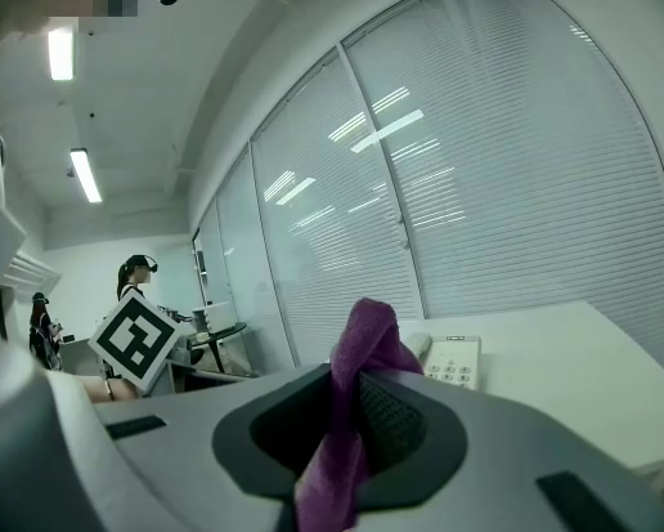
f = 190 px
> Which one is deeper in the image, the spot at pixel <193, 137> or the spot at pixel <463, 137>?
The spot at pixel <193, 137>.
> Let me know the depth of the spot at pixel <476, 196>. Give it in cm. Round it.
56 centimeters.
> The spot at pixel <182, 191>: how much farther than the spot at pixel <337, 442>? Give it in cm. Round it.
336 centimeters.
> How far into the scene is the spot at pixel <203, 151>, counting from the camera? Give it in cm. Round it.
251 centimeters.
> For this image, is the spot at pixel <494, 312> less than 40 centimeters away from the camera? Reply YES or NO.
NO.
